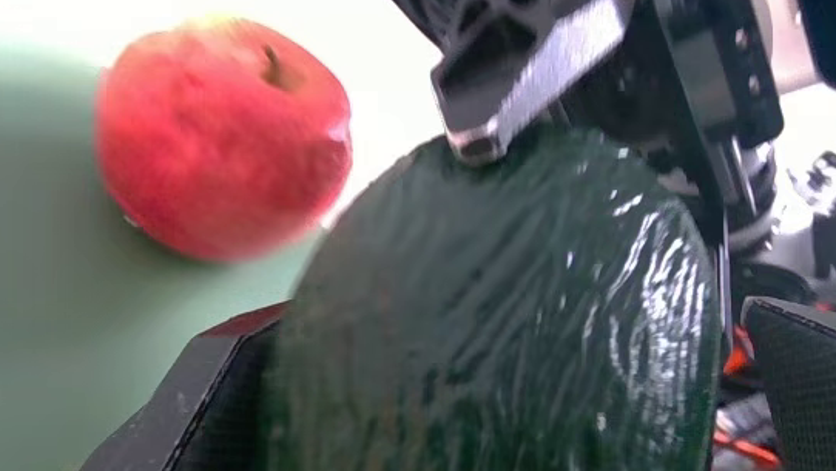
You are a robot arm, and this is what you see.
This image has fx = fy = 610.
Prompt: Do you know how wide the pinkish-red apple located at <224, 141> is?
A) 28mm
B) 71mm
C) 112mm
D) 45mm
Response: B) 71mm

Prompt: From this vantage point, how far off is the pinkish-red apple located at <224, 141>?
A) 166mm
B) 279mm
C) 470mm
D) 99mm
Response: A) 166mm

